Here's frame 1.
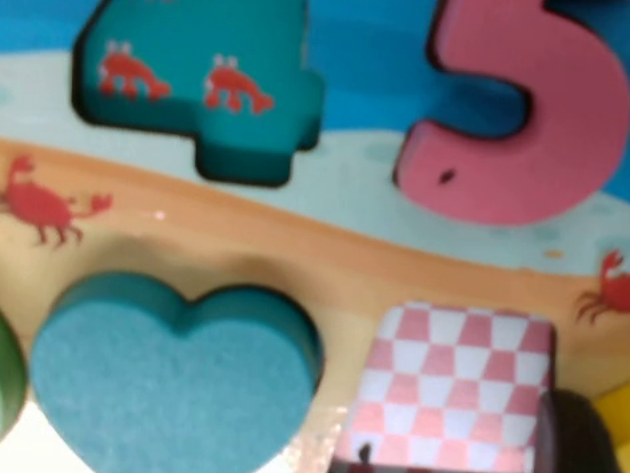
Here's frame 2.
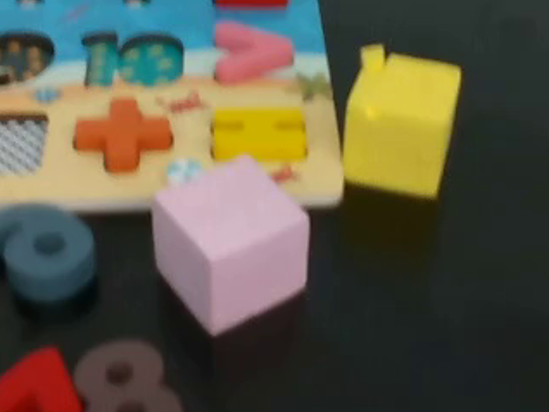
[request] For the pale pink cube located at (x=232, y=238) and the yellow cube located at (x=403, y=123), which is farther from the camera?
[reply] yellow cube
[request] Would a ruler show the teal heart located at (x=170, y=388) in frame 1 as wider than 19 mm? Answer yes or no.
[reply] yes
